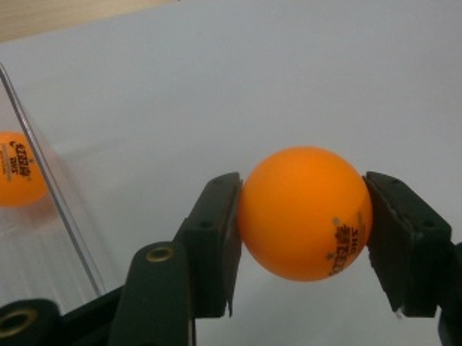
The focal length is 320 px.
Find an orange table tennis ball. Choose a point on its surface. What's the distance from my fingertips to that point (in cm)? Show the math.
Where the fingertips would meet: at (298, 200), depth ≈ 11.4 cm
Orange table tennis ball: at (304, 205), depth ≈ 6.9 cm
Ahead = object depth - fingertip depth = 6.9 - 11.4 = -4.5 cm
Right of the fingertips ≈ -0.2 cm
Down from the fingertips ≈ -0.2 cm
Straight-line distance = √(ahead² + right² + down²) = √((-4.5)² + (-0.2)² + (-0.2)²) = 4.5 cm
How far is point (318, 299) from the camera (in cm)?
19.8
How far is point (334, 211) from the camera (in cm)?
7.0
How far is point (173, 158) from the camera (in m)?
0.224
